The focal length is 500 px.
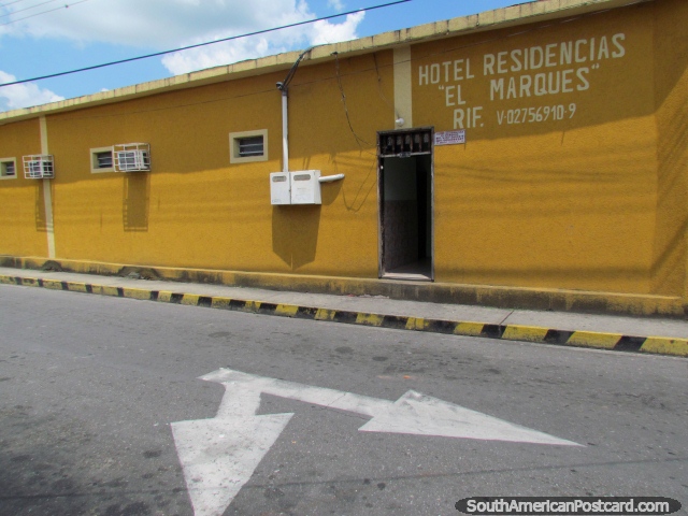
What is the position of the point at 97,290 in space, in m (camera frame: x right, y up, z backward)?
(-5.32, -0.71, -10.71)

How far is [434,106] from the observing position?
803 cm

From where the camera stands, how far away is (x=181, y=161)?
10883mm

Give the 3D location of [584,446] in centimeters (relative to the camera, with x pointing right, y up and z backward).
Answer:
(171, -134, -354)

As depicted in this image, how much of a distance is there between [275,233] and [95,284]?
436 centimetres

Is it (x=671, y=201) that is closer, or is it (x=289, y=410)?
(x=289, y=410)

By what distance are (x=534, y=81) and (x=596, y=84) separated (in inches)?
32.2

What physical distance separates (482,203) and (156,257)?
7525 millimetres

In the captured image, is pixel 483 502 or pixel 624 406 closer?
pixel 483 502

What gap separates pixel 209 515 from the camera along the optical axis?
2801 mm

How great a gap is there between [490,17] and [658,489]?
6425 mm

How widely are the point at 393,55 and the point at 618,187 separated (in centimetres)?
407

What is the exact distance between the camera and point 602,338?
603cm

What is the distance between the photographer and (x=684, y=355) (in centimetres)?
569

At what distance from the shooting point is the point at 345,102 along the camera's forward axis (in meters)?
8.80

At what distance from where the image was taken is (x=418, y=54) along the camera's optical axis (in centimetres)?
806

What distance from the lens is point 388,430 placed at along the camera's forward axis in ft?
12.6

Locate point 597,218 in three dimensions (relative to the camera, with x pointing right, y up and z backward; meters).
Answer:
(3.58, 0.56, -7.04)

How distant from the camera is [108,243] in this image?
1228cm

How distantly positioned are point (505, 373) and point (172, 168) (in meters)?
8.63

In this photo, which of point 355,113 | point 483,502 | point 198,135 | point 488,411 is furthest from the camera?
point 198,135

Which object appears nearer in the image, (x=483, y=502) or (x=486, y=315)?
(x=483, y=502)

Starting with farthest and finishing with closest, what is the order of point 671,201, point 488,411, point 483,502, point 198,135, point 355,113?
point 198,135, point 355,113, point 671,201, point 488,411, point 483,502
